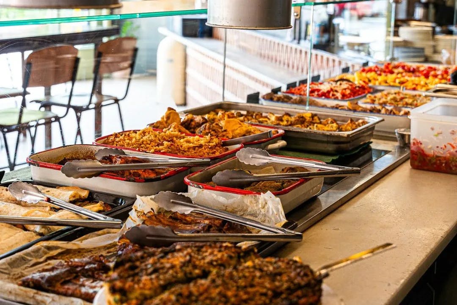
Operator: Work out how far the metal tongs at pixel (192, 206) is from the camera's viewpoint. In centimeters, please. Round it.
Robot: Around 155 centimeters.
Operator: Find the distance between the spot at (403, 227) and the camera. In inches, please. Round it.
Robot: Around 66 inches.
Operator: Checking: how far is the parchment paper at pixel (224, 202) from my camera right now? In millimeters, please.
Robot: 1613 millimeters or so.
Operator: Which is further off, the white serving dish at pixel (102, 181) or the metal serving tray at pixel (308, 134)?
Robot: The more distant is the metal serving tray.
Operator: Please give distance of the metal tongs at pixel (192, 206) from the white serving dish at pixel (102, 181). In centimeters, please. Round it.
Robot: I get 24 centimeters.
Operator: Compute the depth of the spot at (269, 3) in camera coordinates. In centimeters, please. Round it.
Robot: Estimated at 157 centimeters.
